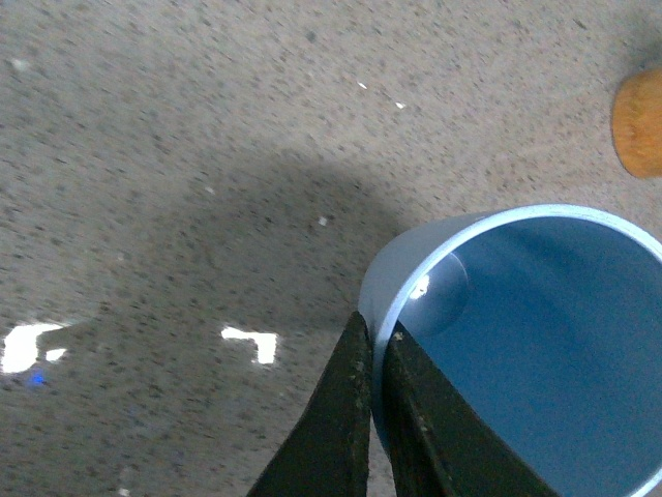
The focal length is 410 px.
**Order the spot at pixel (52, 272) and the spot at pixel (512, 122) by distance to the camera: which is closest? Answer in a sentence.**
The spot at pixel (52, 272) is nearer.

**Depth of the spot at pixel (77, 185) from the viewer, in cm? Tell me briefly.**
Looks like 15.4 cm.

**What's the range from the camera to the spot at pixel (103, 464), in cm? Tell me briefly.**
Maybe 15.6 cm.

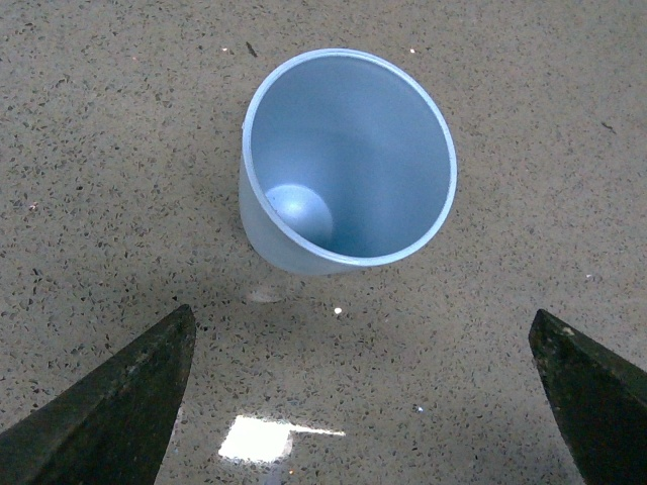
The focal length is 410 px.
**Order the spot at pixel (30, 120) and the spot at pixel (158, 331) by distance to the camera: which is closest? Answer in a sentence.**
The spot at pixel (158, 331) is nearer.

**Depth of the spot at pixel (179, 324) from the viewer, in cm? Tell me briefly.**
Looks like 8.9 cm.

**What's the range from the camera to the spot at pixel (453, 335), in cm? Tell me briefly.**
Maybe 24.9 cm.

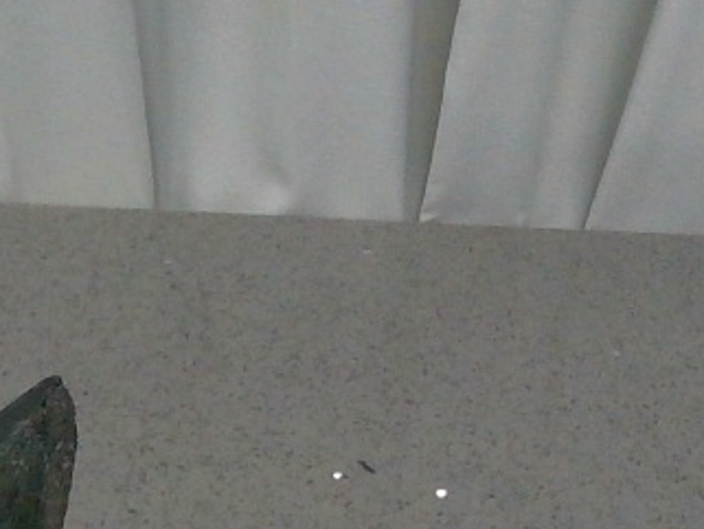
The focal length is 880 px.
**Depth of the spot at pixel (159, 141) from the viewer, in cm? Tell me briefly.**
Looks like 64.6 cm.

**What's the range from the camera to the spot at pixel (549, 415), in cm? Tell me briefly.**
Maybe 49.7 cm.

